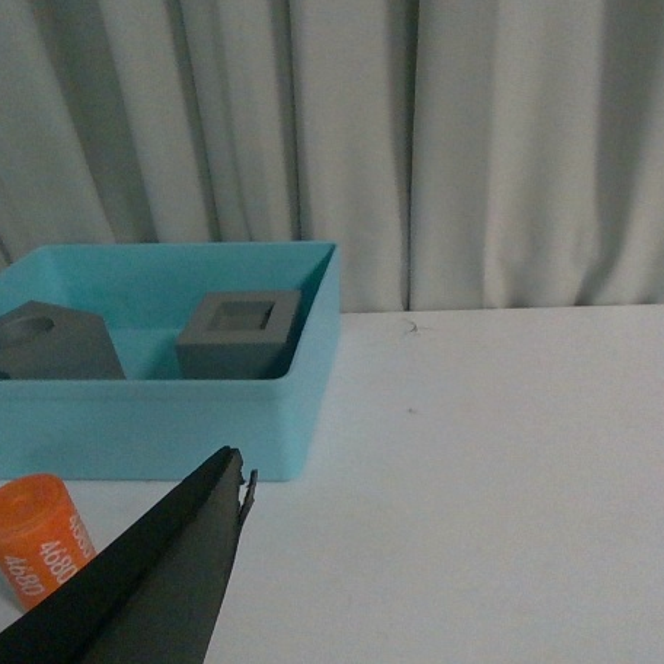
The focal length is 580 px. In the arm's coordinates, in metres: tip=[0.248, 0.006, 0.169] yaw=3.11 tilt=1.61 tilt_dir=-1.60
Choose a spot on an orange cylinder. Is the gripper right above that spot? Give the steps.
Orange cylinder: at (32, 532)
Spot straight below the gripper: below the picture
Error right in the picture ≈ -0.223 m
Error up in the picture ≈ 0.150 m
Picture right, in the arm's axes = (cos(yaw), sin(yaw)) = (cos(3.11), sin(3.11)) = (-1.000, 0.032)
Picture up, in the arm's axes = (-sin(yaw), cos(yaw)) = (-0.032, -1.000)
Move = error right · picture right + error up · picture up = -0.223 · (-1.000, 0.032) + 0.150 · (-0.032, -1.000) = (0.218, -0.157) m
New position = tip + move = (0.248, 0.006) + (0.218, -0.157) = (0.466, -0.151) m
Length of the move = √(0.218² + (-0.157)²) = 0.269 m
Lined up (within 0.02 m)? 0.269 ≥ 0.02, so no
